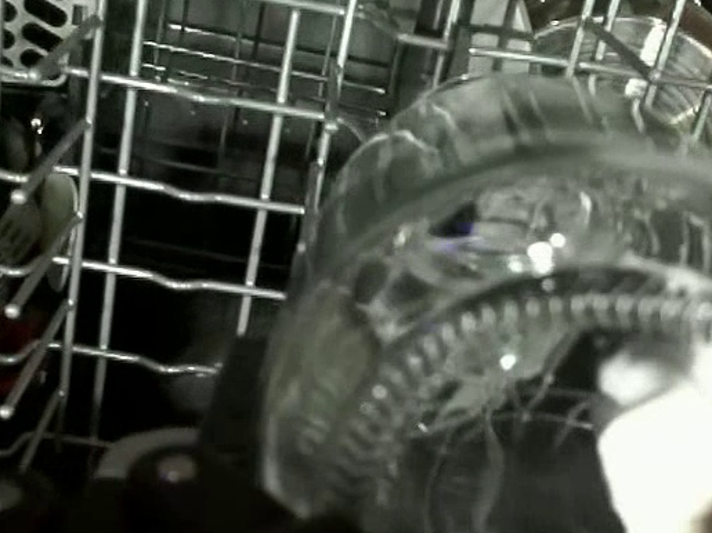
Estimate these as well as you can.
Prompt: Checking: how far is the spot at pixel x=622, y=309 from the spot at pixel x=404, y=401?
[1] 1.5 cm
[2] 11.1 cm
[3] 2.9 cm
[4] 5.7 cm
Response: 3

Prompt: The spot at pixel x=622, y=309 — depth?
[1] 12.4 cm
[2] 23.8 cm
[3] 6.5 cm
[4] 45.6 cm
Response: 1

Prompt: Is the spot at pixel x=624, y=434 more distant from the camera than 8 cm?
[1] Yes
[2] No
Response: 1

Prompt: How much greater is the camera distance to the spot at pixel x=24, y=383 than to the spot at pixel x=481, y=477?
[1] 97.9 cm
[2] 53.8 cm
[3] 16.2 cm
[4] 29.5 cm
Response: 4

